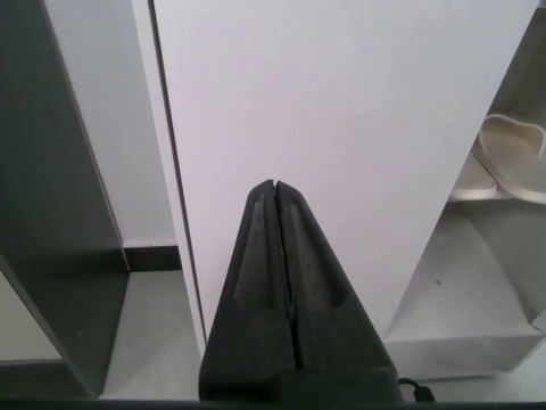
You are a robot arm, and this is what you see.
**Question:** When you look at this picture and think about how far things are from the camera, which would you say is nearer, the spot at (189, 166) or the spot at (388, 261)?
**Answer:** The spot at (189, 166)

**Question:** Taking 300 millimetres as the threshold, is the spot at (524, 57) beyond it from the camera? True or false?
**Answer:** True

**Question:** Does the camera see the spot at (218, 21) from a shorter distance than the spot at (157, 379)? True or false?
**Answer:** True

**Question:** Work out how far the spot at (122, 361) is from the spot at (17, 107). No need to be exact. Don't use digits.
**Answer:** Four hundred thirty-six millimetres

